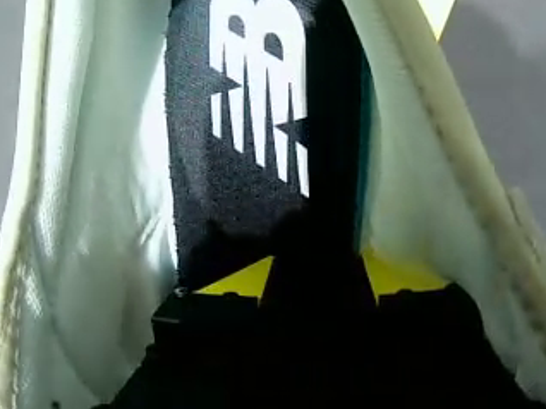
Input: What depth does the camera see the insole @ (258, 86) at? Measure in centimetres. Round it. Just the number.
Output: 11
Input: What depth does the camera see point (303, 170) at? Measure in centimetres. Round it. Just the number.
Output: 11
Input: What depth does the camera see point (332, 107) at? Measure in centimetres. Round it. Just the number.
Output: 11
